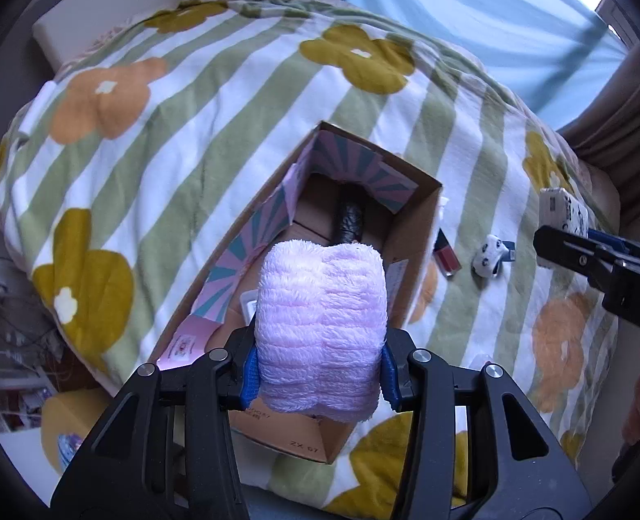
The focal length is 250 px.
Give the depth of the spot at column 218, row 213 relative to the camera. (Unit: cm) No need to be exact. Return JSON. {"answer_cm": 33}
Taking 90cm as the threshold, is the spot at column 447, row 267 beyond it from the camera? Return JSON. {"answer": false}
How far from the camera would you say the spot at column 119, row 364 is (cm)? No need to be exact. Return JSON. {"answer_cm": 24}
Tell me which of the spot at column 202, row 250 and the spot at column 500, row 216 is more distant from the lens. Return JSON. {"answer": "spot at column 500, row 216"}
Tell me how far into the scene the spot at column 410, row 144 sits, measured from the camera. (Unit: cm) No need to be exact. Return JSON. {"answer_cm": 38}
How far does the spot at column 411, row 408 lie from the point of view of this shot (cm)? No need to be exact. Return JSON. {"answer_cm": 7}
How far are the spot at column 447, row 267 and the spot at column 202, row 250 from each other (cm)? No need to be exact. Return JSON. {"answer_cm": 35}
